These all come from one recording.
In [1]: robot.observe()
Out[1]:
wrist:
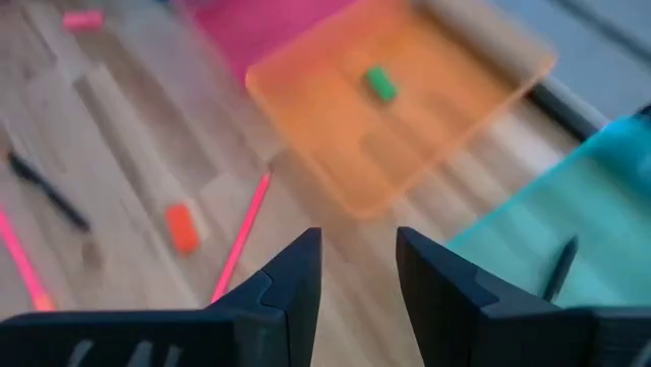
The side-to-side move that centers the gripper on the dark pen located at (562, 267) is 204 mm right.
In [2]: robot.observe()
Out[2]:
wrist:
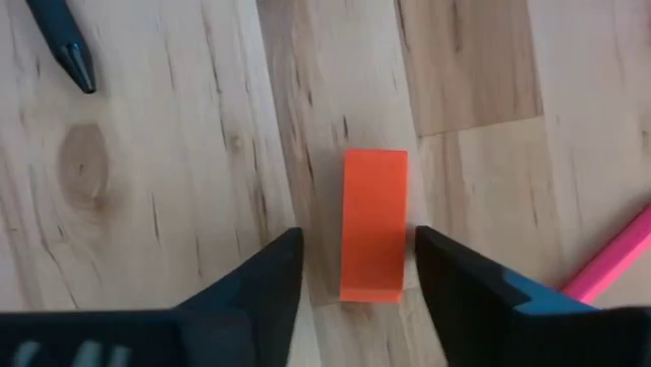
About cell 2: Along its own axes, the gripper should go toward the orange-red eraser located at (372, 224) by 1 mm right and 14 mm up.
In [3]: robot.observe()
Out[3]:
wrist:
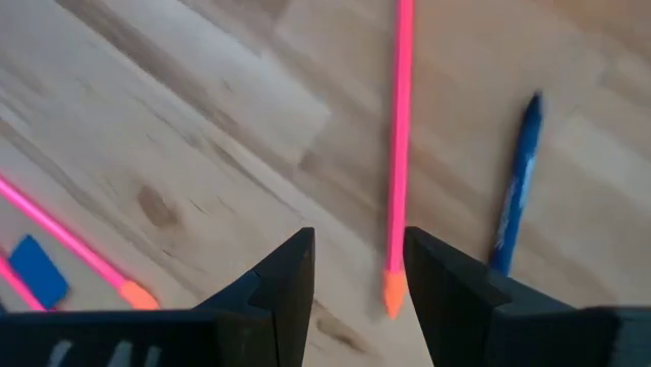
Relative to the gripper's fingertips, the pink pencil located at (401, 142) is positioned 23 mm right, 19 mm up and 60 mm forward.
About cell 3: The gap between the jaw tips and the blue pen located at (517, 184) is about 86 mm.
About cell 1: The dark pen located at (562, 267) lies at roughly 304 mm from the camera.
